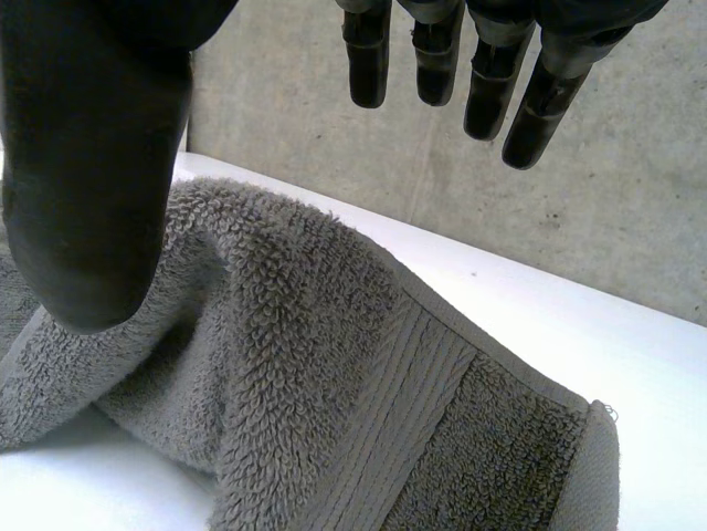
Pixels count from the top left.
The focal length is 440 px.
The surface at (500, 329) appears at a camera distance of 43.0 cm.
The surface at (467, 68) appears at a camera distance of 61.6 cm.
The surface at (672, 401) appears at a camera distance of 36.7 cm.
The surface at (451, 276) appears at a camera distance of 53.4 cm.
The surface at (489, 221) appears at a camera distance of 64.4 cm.
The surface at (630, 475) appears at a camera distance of 28.8 cm.
